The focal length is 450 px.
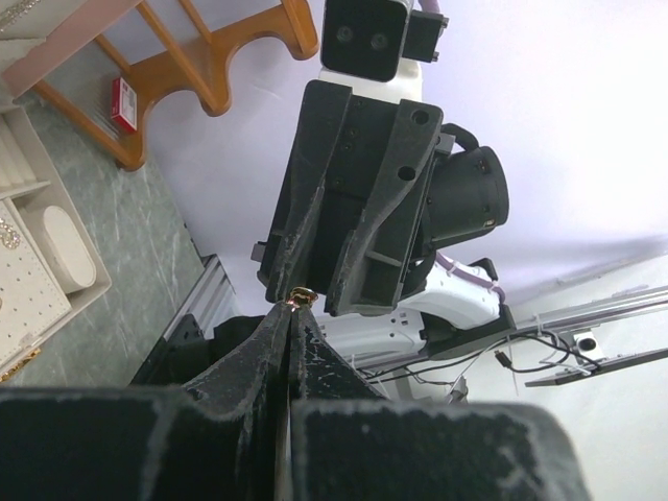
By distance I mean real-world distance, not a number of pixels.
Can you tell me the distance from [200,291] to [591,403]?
1015 millimetres

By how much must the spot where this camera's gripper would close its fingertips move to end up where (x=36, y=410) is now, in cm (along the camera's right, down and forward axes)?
(-0.8, -0.7, -11.7)

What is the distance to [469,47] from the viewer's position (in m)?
0.708

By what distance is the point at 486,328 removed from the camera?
0.533 metres

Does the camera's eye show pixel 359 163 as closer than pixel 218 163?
Yes

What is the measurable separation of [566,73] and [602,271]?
39.9cm

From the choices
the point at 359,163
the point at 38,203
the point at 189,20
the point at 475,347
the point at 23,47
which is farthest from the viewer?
the point at 189,20

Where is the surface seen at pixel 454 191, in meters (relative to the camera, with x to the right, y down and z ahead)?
(0.078, -0.038, 0.297)

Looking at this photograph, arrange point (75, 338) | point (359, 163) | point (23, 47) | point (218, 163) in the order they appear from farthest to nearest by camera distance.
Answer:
point (218, 163) > point (75, 338) > point (23, 47) > point (359, 163)

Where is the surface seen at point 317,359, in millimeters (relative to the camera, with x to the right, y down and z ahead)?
(-3, 22, 91)

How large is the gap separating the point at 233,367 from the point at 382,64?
197mm

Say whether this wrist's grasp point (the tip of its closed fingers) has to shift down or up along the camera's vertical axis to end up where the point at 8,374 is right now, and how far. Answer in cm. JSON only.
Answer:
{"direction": "down", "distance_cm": 6.2}

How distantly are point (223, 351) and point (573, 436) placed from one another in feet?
3.481

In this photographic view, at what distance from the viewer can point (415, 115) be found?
8.40 inches

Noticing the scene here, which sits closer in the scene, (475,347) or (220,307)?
(475,347)

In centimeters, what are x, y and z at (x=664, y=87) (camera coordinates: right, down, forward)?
(53.6, -26.5, 75.5)

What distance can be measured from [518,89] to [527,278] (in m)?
0.363

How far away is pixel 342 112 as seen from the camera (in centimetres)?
21.0

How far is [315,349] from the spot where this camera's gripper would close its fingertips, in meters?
0.052

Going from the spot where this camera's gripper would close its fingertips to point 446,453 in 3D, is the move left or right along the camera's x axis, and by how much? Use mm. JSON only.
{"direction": "right", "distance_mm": 22}

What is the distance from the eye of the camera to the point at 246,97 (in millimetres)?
732

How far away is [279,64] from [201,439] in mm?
743

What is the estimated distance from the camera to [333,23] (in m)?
0.228

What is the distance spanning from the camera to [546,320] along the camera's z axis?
2.805 feet

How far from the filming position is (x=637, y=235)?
0.877m

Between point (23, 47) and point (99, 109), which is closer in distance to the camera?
point (23, 47)

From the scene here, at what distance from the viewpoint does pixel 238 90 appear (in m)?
0.727
